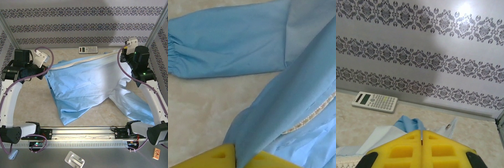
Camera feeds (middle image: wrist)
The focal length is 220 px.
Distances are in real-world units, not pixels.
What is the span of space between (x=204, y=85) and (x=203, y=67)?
0.034m

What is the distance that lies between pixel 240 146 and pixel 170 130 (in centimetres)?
34.0

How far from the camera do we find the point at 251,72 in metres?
0.426

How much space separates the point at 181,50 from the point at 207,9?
10.3 cm

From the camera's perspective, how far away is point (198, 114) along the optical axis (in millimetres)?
399

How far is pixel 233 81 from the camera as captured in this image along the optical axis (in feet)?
1.390

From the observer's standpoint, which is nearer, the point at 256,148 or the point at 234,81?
the point at 256,148

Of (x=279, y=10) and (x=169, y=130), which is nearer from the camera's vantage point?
(x=169, y=130)

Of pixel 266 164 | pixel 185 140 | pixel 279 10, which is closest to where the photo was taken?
pixel 266 164

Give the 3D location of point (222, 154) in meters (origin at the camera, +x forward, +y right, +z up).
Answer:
(0.083, -0.011, -0.027)

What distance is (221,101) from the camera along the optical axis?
409 mm

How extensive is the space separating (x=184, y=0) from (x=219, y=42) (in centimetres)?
14.9

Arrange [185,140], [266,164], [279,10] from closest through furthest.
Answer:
1. [266,164]
2. [185,140]
3. [279,10]

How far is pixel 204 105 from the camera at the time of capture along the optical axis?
0.405m

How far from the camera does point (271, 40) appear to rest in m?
0.428

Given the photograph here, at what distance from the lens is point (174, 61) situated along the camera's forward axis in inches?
16.21

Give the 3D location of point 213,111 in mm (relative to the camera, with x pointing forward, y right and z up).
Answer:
(403, -71, -50)

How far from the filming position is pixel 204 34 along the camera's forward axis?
0.427 meters

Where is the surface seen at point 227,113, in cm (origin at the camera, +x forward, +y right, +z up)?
(40.3, -4.5, -5.4)

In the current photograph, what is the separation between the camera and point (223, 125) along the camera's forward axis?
396 mm

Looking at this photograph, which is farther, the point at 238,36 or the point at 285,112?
the point at 238,36

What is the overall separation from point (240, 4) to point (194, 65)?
0.178 metres

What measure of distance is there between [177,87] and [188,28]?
12.2 centimetres
